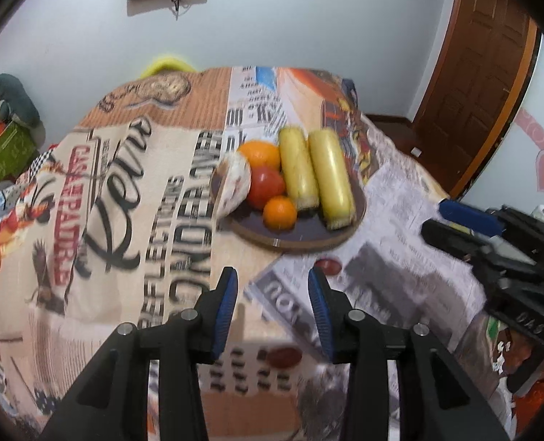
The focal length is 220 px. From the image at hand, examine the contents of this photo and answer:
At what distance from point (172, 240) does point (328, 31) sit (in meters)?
1.463

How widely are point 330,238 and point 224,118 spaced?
30.4 centimetres

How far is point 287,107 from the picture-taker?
1.322ft

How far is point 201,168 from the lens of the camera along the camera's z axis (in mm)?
299

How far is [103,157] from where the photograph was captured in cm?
27.3

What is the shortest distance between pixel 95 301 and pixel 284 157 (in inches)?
10.33

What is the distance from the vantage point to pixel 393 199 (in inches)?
11.44

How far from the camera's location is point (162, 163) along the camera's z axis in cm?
29.4

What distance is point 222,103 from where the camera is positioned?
15.93 inches

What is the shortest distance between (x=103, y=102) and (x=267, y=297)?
0.494 meters

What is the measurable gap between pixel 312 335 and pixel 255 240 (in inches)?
4.37

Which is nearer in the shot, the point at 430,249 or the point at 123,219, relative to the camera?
the point at 123,219

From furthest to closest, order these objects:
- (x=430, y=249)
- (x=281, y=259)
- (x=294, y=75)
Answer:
1. (x=294, y=75)
2. (x=430, y=249)
3. (x=281, y=259)

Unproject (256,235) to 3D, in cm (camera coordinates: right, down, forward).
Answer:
(-1.5, 1.4, 21.1)

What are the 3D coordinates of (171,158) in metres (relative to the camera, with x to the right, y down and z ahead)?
(-0.151, -0.092, 0.303)

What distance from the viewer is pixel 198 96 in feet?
1.308

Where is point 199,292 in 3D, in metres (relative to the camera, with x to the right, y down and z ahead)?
(-0.067, 0.067, 0.189)

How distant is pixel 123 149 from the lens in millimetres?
258

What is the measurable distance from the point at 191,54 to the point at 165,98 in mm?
838

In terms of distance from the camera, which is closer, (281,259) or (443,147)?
(281,259)

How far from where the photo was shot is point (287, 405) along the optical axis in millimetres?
132

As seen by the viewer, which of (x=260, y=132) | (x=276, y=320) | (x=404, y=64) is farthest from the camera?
(x=404, y=64)

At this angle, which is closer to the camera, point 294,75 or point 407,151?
point 294,75
